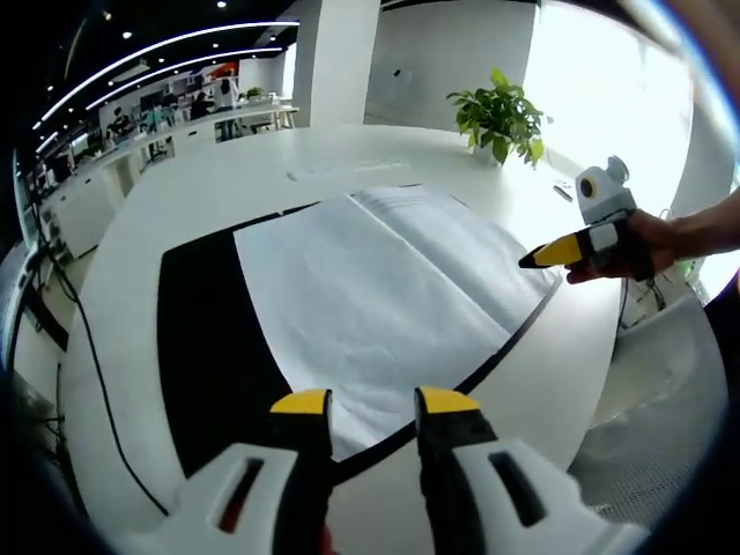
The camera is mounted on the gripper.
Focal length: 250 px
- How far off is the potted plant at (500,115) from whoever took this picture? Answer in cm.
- approx. 60.8 cm
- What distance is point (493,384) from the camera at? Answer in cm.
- approx. 17.4 cm
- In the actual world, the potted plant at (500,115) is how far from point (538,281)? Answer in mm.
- approx. 689 mm
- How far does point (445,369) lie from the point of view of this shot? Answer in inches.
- approx. 7.0 in
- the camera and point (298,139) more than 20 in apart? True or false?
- true
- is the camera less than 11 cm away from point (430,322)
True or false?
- false
